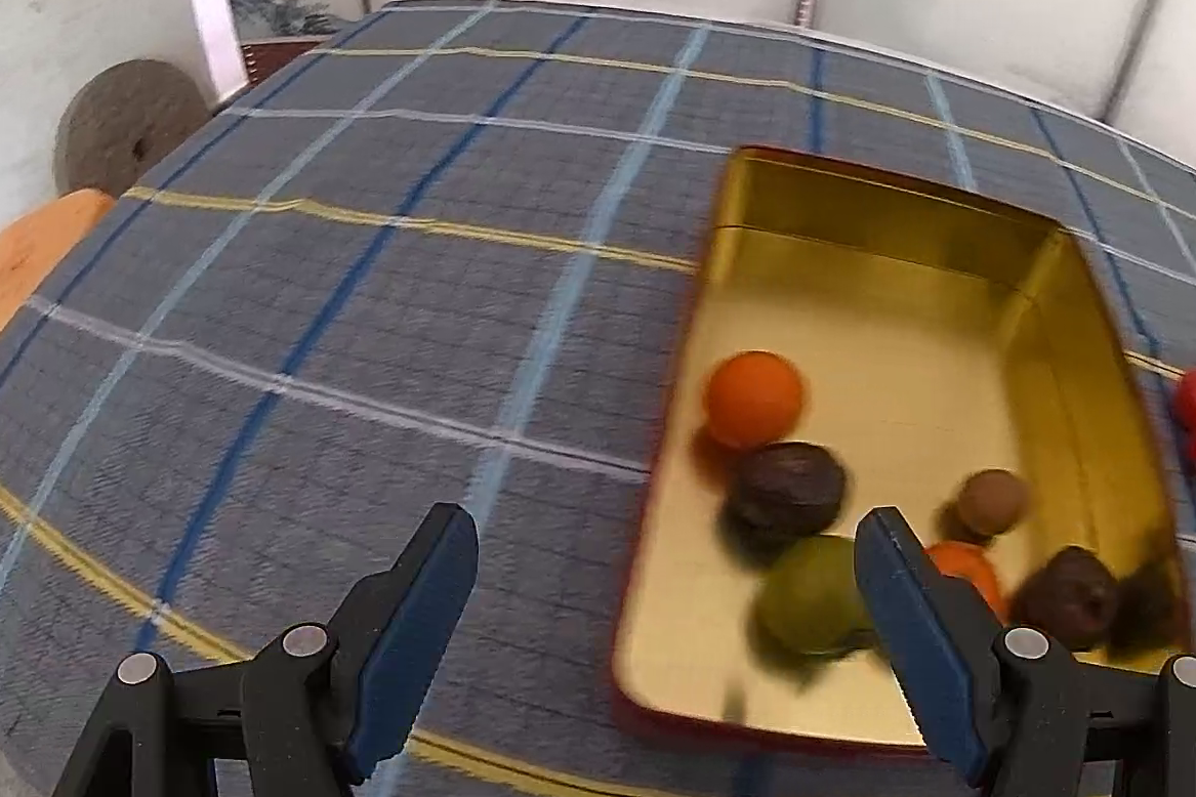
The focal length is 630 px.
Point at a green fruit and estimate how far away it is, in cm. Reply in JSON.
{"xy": [811, 607], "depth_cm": 15.5}
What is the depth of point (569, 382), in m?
0.238
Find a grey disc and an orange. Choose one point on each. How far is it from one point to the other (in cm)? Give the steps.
Grey disc: at (150, 108), depth ≈ 102.3 cm
Orange: at (753, 394), depth ≈ 20.3 cm
Gap across the image ≈ 134.6 cm
Depth gap = 102.3 - 20.3 = 82.0 cm
Total distance = √(gap across the image² + depth gap²) = √(134.6² + 82.0²) = 157.6 cm
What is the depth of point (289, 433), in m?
0.211
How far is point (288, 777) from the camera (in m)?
0.046
